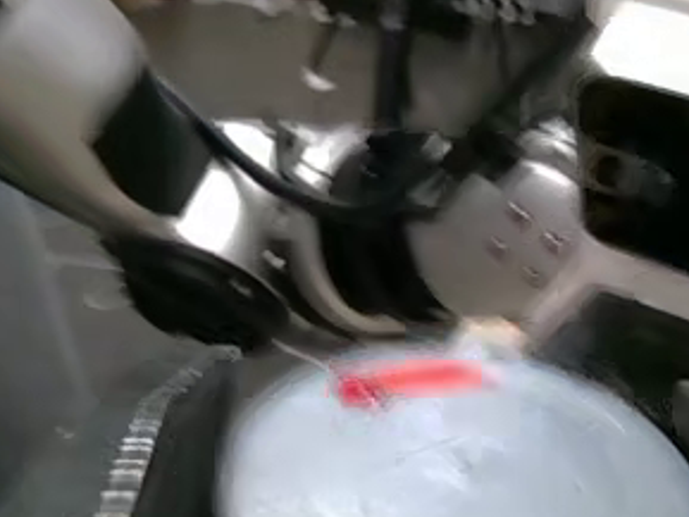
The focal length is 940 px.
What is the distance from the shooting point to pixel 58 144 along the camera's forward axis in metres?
0.296

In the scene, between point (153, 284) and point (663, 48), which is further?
point (153, 284)

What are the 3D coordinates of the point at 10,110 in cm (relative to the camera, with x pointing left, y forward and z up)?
(9.7, 28.6, 4.3)

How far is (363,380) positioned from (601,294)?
0.071 meters

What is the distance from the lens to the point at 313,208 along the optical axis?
0.302m

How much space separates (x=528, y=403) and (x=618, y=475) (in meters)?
0.014

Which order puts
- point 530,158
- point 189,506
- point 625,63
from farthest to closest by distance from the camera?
point 530,158
point 625,63
point 189,506

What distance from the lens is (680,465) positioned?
0.304 feet

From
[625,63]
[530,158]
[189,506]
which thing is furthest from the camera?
[530,158]

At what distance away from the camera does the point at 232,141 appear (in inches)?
12.73

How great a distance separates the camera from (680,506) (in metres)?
0.087

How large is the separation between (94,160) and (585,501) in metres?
0.243

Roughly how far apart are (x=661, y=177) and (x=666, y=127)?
1.0cm

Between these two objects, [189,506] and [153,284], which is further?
[153,284]

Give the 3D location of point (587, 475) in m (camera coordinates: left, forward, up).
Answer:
(-0.024, 0.090, -0.021)

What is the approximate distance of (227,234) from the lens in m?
0.315

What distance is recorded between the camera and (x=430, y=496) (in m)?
0.086

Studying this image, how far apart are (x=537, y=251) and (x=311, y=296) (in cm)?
7.8

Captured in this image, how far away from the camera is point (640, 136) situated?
132 mm

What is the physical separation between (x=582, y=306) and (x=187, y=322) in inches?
7.89

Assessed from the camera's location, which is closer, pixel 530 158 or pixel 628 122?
pixel 628 122

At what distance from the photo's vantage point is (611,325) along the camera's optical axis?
0.154m

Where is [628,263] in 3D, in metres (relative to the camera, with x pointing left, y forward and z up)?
(-0.047, 0.154, -0.001)
